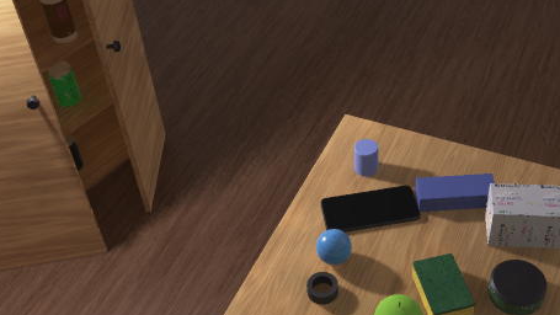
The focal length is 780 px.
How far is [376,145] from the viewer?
136.1 centimetres

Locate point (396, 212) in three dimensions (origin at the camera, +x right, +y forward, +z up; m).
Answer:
(0.197, 1.310, -0.092)

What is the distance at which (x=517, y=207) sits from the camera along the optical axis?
1.203 m

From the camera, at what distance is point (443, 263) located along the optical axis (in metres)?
1.195

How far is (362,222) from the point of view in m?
1.302

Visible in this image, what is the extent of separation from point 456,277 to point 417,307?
3.68 inches

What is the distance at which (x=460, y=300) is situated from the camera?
3.757 ft

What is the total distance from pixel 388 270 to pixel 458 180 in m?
0.207

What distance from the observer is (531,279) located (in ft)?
3.802

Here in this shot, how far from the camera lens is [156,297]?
2028 mm

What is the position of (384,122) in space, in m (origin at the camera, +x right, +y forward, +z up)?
(0.326, 2.418, 0.109)

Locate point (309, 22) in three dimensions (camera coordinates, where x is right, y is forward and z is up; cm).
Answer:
(10.8, 282.1, 48.6)

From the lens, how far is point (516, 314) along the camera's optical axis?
115.0 centimetres

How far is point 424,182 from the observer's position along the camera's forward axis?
4.329ft
